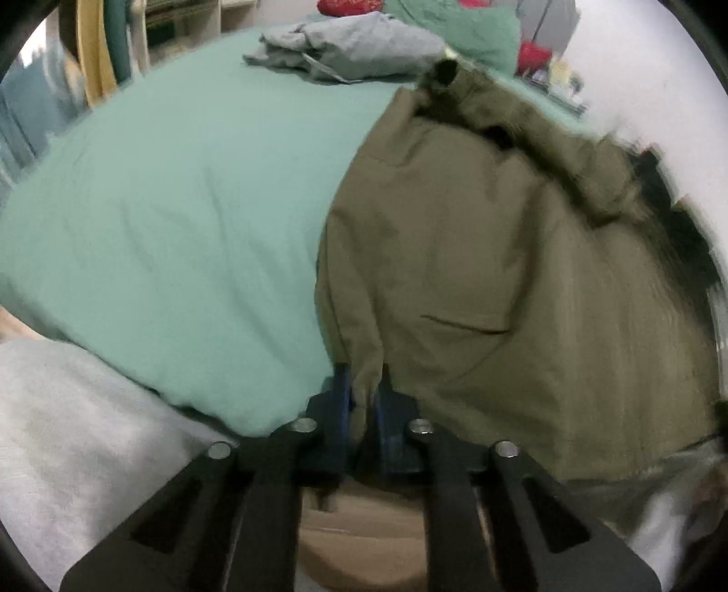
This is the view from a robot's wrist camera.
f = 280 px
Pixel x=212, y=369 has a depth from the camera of 5.1 inches.
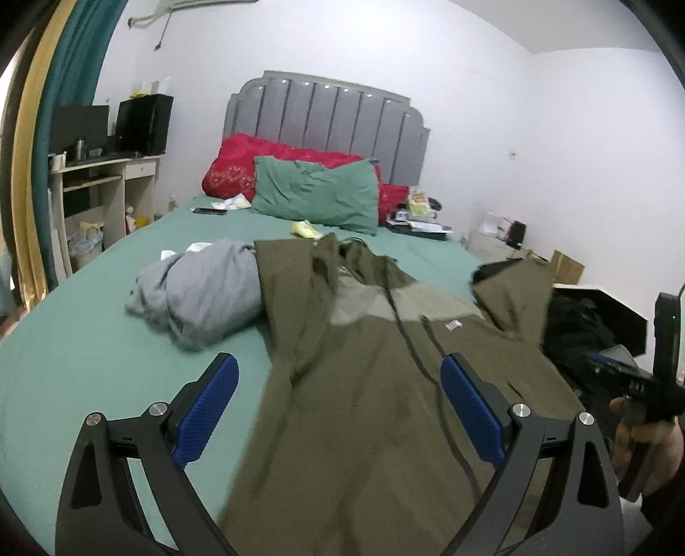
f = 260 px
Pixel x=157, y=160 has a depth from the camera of 57.4 inches.
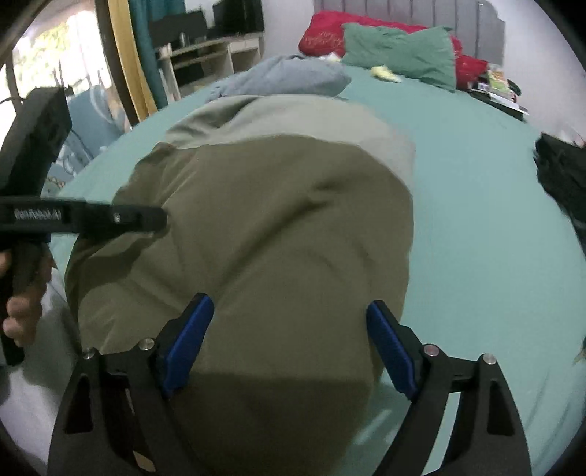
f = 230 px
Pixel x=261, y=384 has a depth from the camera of 3.7 inches.
